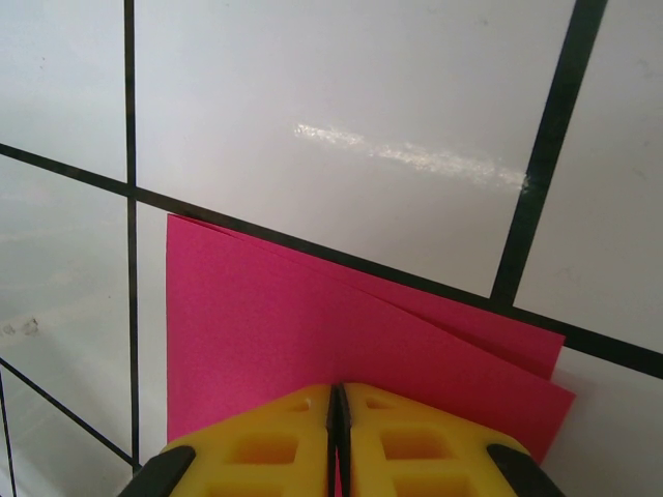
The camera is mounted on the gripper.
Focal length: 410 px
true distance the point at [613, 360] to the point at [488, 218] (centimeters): 3.0
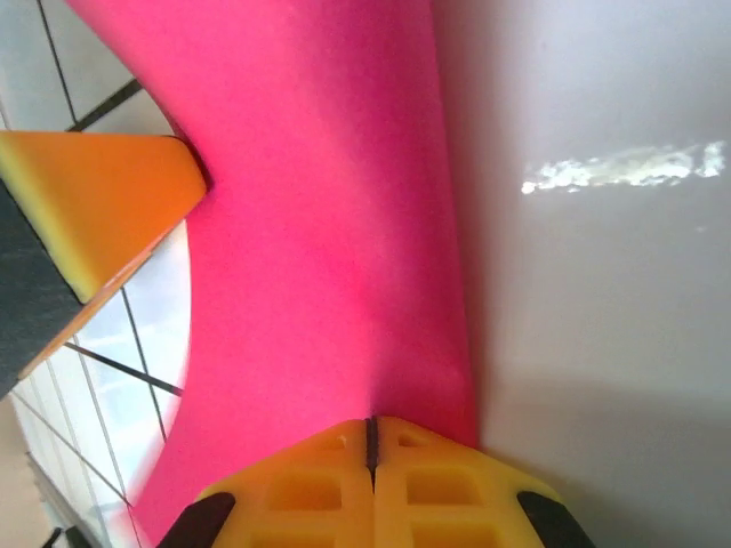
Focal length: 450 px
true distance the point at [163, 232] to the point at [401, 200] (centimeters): 5.7
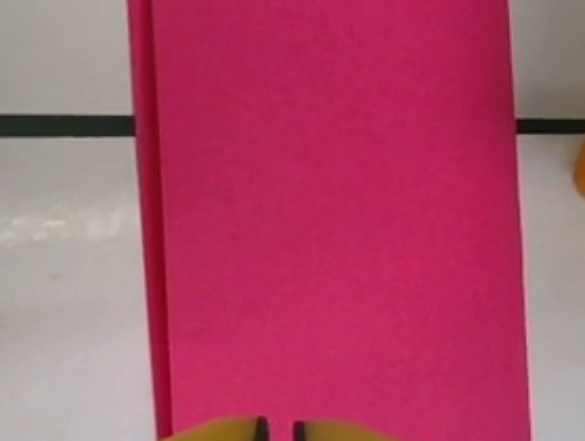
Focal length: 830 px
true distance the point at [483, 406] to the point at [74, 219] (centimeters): 10.8
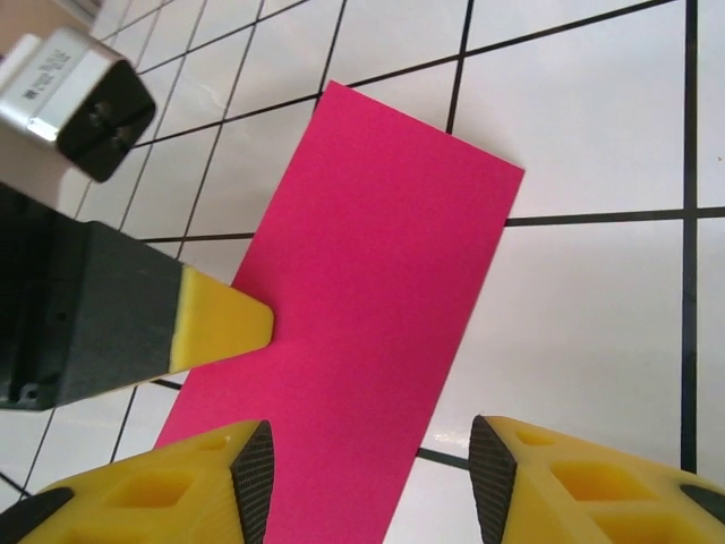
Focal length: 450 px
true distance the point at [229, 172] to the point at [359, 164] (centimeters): 16.6
